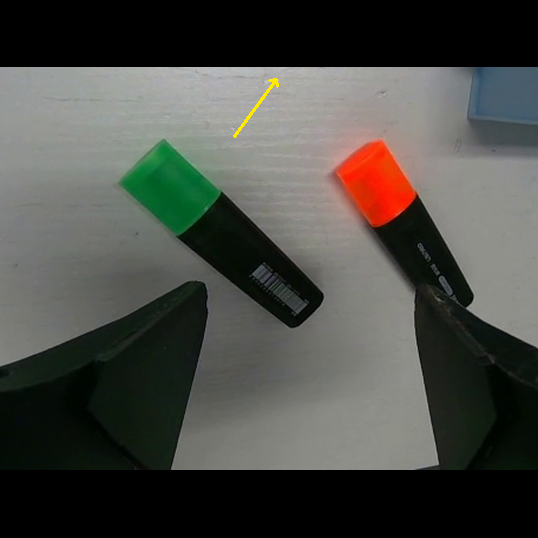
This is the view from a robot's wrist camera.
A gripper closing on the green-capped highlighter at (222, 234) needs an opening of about 2.7 centimeters.
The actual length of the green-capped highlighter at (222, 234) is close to 10.4 centimeters.
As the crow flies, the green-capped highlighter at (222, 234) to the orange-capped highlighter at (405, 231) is 8.5 centimeters.
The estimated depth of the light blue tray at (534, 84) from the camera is 18.6 centimeters.
